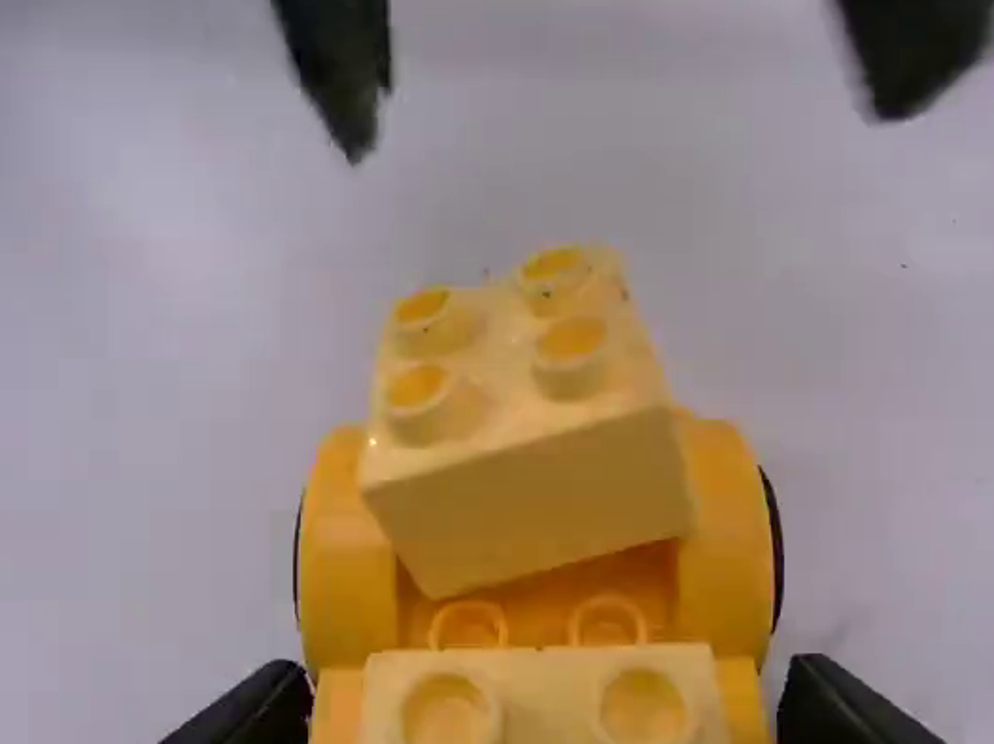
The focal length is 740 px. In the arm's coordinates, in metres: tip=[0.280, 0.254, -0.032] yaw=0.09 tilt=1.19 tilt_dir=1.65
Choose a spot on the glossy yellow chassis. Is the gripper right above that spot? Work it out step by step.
Glossy yellow chassis: at (346, 580)
Spot straight below the gripper: (549, 699)
Gap right in the picture: about -0.024 m
Gap up in the picture: about 0.004 m
Picture right, in the arm's axes = (cos(yaw), sin(yaw)) = (cos(0.09), sin(0.09)) = (0.996, 0.090)
Picture up, in the arm's axes = (-sin(yaw), cos(yaw)) = (-0.090, 0.996)
Move = gap right * picture right + gap up * picture up = -0.024 * (0.996, 0.090) + 0.004 * (-0.090, 0.996) = (-0.024, 0.002) m
Target = tip + move = (0.280, 0.254) + (-0.024, 0.002) = (0.256, 0.256) m
Length of the move = sqrt((-0.024)^2 + 0.002^2) = 0.024 m
Lined up (within 0.02 m)? 0.024 >= 0.02, so no
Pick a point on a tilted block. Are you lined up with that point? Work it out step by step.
Tilted block: at (522, 503)
Spot straight below the gripper: (549, 699)
Gap right in the picture: about -0.003 m
Gap up in the picture: about 0.006 m
Picture right, in the arm's axes = (cos(yaw), sin(yaw)) = (cos(0.09), sin(0.09)) = (0.996, 0.090)
Picture up, in the arm's axes = (-sin(yaw), cos(yaw)) = (-0.090, 0.996)
Move = gap right * picture right + gap up * picture up = -0.003 * (0.996, 0.090) + 0.006 * (-0.090, 0.996) = (-0.004, 0.006) m
Target = tip + move = (0.280, 0.254) + (-0.004, 0.006) = (0.276, 0.260) m
Length of the move = sqrt((-0.004)^2 + 0.006^2) = 0.007 m
Lined up (within 0.02 m)? 0.007 < 0.02, so yes
